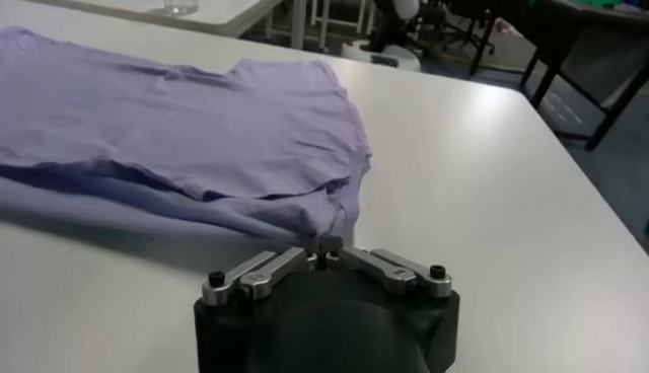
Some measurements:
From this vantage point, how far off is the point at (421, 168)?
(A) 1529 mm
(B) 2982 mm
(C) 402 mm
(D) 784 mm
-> (C) 402 mm
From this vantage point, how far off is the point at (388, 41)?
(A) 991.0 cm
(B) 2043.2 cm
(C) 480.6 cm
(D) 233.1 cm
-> (D) 233.1 cm
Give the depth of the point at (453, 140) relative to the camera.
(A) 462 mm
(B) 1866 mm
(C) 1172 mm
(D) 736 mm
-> (A) 462 mm
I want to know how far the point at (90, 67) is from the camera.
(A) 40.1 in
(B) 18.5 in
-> (B) 18.5 in
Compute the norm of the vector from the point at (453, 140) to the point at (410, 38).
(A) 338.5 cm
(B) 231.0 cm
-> (A) 338.5 cm
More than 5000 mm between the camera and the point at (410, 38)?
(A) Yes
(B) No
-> (B) No
